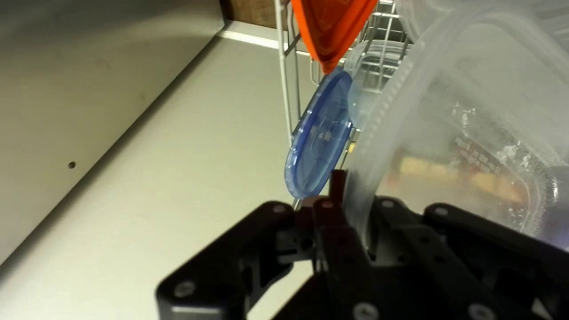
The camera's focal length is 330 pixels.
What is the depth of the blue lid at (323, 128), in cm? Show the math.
Actual span ≈ 16.9 cm
Edge pixels: (294, 196), (348, 74)
Apparent span = √((348 - 294)² + (196 - 74)²) = 133 px
Depth = focal length · actual span / apparent span = 330 · 16.9 / 133 = 41.9 cm
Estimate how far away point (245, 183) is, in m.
0.75
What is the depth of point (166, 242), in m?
0.67
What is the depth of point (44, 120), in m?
0.61
